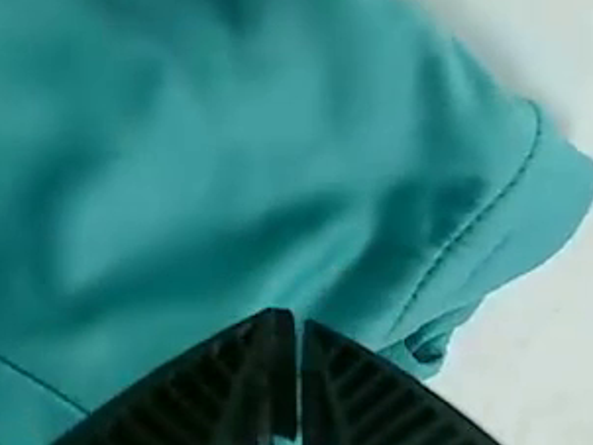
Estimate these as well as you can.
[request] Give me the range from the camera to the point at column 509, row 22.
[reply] 7.6 inches
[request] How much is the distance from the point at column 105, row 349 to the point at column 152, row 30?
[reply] 2.7 inches
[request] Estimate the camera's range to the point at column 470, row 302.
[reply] 8.1 inches
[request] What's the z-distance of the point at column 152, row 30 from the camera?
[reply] 7.2 inches
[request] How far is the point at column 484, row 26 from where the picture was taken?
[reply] 7.6 inches
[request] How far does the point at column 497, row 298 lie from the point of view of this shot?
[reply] 8.3 inches
